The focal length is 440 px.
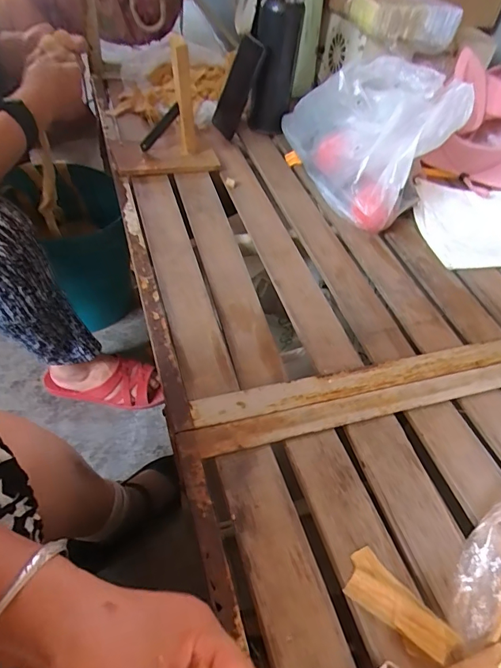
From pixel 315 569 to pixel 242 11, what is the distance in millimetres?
1132

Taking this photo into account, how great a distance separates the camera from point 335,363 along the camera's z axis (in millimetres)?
525

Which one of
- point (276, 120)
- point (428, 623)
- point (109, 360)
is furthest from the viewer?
point (276, 120)

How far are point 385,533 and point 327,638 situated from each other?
101 mm

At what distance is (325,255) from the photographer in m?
0.661

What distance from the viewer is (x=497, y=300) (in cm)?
65.1

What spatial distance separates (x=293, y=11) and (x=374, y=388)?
70.2cm

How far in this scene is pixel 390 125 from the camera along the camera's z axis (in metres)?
0.669

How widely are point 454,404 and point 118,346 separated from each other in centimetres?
69.9

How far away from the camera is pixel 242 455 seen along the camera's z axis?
43.7 cm

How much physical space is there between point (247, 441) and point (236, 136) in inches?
27.06

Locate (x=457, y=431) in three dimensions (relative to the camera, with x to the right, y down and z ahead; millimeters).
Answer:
(227, 107, 483)

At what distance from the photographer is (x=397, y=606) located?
0.345 metres

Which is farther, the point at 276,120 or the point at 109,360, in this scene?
the point at 276,120

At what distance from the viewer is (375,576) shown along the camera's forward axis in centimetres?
35.9

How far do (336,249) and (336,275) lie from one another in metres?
0.072

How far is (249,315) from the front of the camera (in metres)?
0.565

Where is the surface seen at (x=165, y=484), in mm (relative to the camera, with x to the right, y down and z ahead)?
(-135, 239, 697)

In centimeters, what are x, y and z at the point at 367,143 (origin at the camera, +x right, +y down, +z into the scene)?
(18.1, -29.6, 68.1)

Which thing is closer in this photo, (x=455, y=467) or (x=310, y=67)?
(x=455, y=467)

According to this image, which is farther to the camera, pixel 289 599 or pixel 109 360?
pixel 109 360

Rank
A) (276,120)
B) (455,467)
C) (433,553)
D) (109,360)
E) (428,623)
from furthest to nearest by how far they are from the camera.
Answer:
(276,120), (109,360), (455,467), (433,553), (428,623)

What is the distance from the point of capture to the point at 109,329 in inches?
38.87
